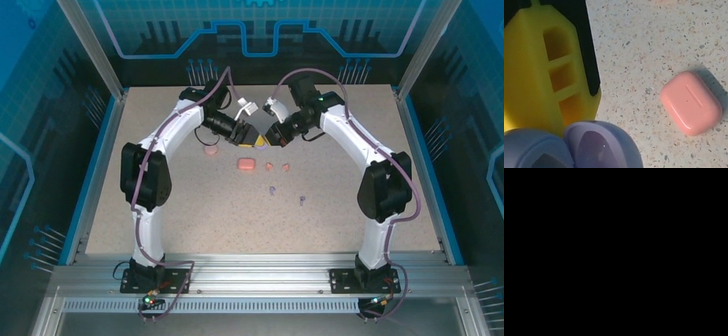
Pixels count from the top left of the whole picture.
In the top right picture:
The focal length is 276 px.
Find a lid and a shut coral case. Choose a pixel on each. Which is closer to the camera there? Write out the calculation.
Lid: at (606, 155), depth ≈ 8.4 cm
Shut coral case: at (690, 102), depth ≈ 25.5 cm
Compare the depths: 8.4 < 25.5
Closer to the camera: lid
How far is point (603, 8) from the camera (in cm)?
34.2
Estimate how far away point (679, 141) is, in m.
0.274
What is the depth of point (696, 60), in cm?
28.0
